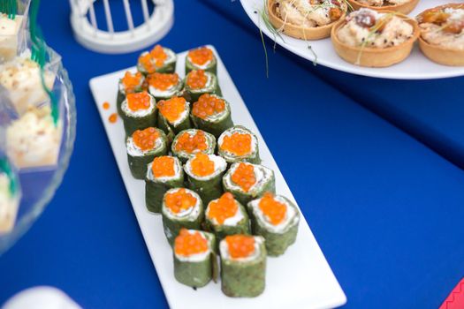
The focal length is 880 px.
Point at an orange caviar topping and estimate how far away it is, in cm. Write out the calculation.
Location: (208, 106)
Edge pixels: (192, 110), (224, 101)
Span in the image = √((224 - 192)² + (110 - 101)²) = 33 px
Physical span ≈ 2.6 cm
Depth = focal length · physical span / span in the image = 880 · 2.6 / 33 = 69.3 cm
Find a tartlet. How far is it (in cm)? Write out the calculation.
Location: (378, 41)
Edge pixels: (331, 41), (418, 34)
Span in the image = √((418 - 331)² + (41 - 34)²) = 87 px
Physical span ≈ 5.9 cm
Depth = focal length · physical span / span in the image = 880 · 5.9 / 87 = 59.7 cm
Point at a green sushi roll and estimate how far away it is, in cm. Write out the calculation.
Location: (243, 266)
Edge pixels: (242, 235), (243, 297)
Span in the image = √((243 - 242)² + (297 - 235)²) = 62 px
Physical span ≈ 4.0 cm
Depth = focal length · physical span / span in the image = 880 · 4.0 / 62 = 56.8 cm
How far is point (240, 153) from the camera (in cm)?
63.5
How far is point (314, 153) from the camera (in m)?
0.680
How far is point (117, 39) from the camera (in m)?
0.769
